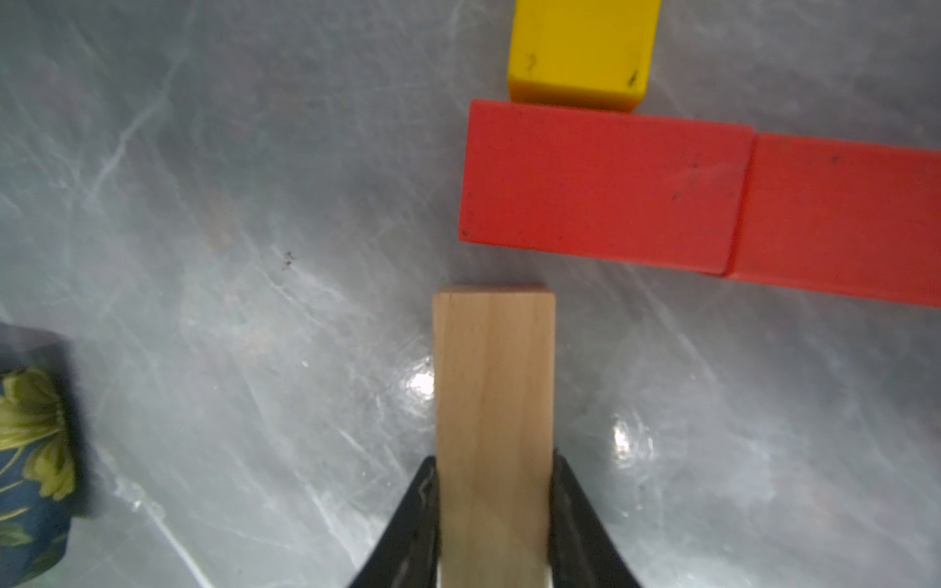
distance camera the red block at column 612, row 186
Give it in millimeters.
I'd say 71 mm.
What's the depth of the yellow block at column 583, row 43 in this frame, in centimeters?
Its depth is about 7 cm.
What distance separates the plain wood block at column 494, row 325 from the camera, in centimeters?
I'd say 8 cm.
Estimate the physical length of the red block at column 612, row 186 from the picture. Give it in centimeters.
Roughly 6 cm.
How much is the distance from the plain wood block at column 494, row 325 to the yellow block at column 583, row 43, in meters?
It comes to 0.06 m.
